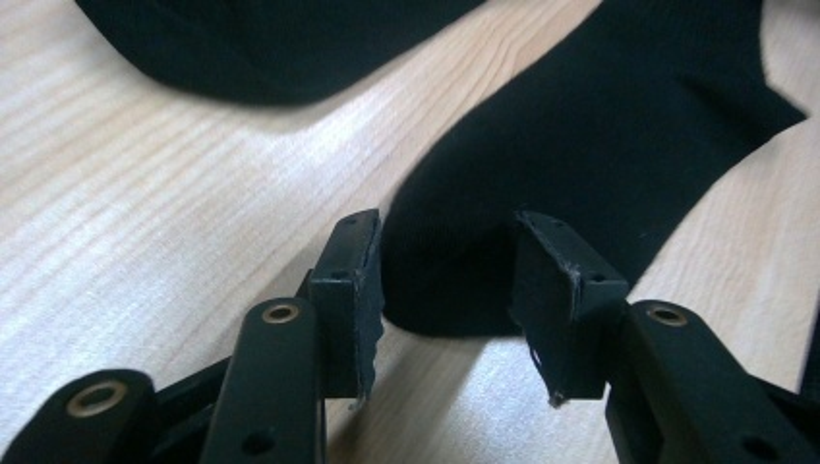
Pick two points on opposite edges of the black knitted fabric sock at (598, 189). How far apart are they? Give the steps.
True size ≈ 7.5 cm
Endpoints: (510, 84), (653, 254)
Size in the image = √((653 - 510)² + (254 - 84)²) = 222 px
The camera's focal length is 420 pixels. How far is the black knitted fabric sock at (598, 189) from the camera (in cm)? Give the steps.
Distance from the camera = focal length × true size / size in the image = 420 × 7.5 / 222 = 14.2 cm
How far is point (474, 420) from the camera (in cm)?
10.4
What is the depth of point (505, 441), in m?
0.104
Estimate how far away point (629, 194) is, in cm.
14.1
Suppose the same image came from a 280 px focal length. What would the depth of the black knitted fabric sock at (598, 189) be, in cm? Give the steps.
Distance from the camera = focal length × true size / size in the image = 280 × 7.5 / 222 = 9.5 cm
